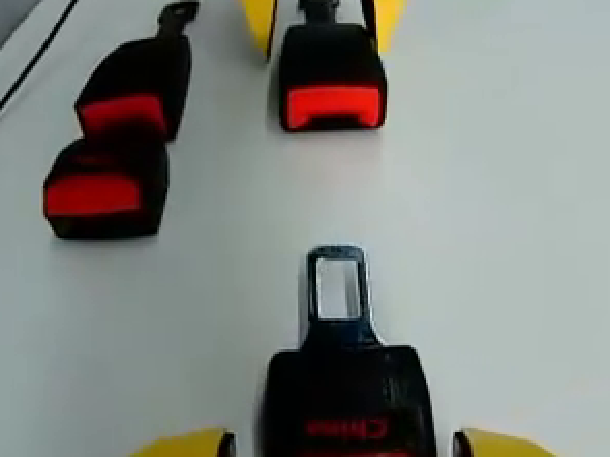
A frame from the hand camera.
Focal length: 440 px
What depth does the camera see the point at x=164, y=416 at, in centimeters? 13.8 cm.
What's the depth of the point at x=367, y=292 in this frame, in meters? 0.157 m.
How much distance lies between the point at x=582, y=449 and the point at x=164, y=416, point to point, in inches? 6.1 in.
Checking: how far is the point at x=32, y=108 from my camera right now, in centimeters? 24.1 cm.
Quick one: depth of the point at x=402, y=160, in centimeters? 20.7 cm.
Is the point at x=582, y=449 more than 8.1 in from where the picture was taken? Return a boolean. False
